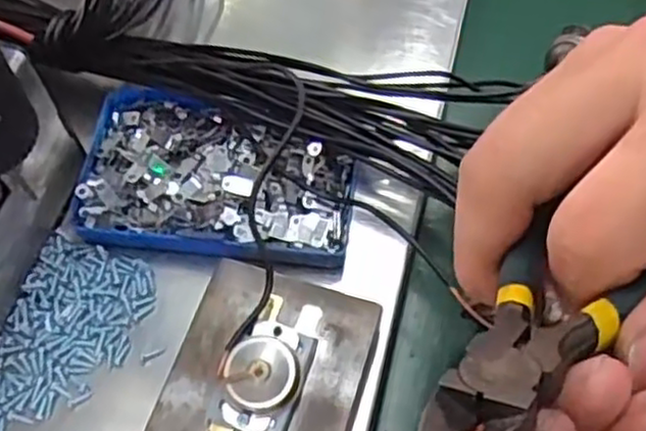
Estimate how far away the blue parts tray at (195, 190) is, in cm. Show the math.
Opposite edges: (83, 162), (353, 191)
Actual size ≈ 11.5 cm
Size in pixels = √((353 - 83)² + (191 - 162)²) = 272 px
Focal length ≈ 740 px
Depth = focal length × actual size / size in pixels = 740 × 11.5 / 272 = 31.3 cm
